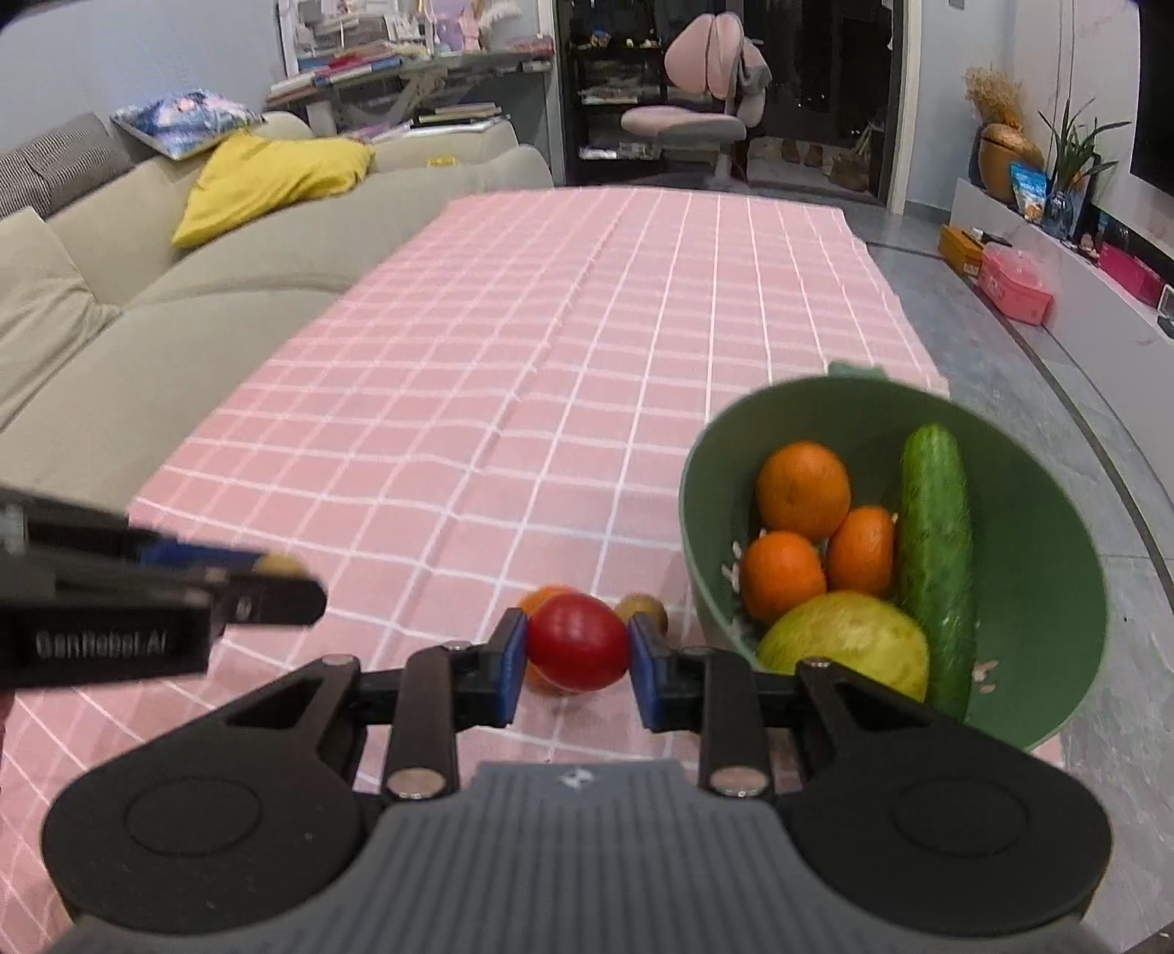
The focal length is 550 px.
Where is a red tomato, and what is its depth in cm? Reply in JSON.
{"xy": [578, 643], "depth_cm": 13.0}
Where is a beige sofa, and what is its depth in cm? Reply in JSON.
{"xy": [147, 309], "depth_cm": 66.0}
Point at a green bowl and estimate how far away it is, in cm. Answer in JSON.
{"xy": [1043, 558], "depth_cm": 19.1}
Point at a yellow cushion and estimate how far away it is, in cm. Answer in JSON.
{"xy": [272, 180], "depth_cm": 92.7}
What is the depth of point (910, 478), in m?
0.22
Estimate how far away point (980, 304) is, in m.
1.44
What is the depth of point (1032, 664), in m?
0.17
